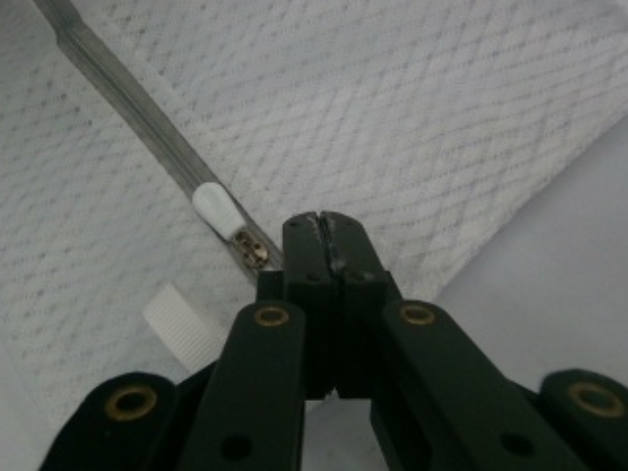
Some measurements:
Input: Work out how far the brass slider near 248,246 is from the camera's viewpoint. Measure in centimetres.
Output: 11.0 cm
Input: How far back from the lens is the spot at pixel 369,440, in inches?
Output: 4.0 in
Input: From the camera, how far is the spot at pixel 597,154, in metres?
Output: 0.118 m
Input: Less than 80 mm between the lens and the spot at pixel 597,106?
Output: No
